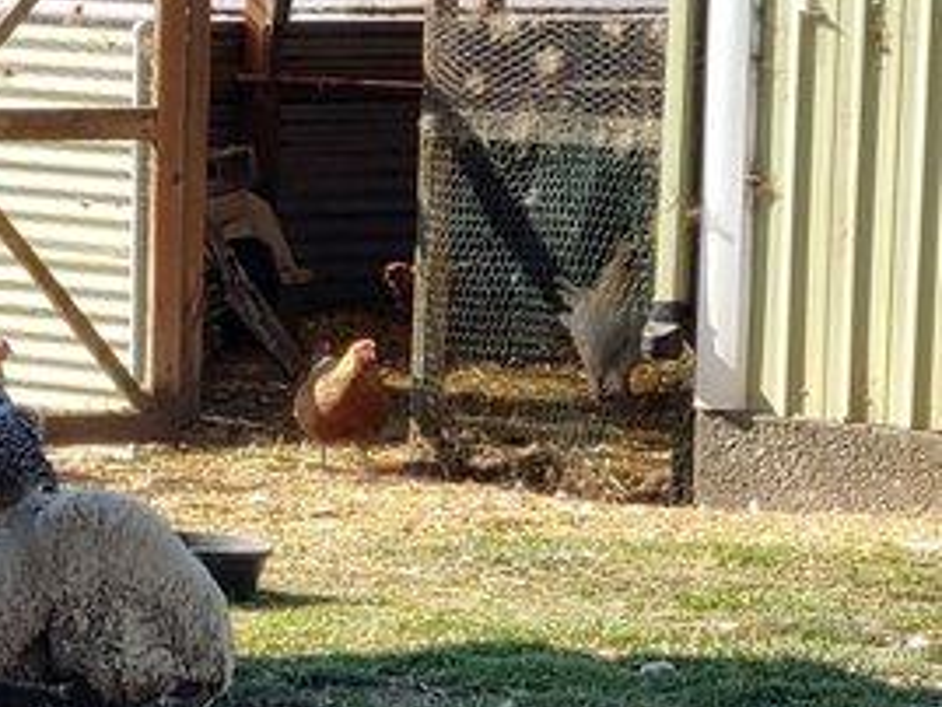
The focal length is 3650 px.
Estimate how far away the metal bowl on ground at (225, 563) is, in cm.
1203.1
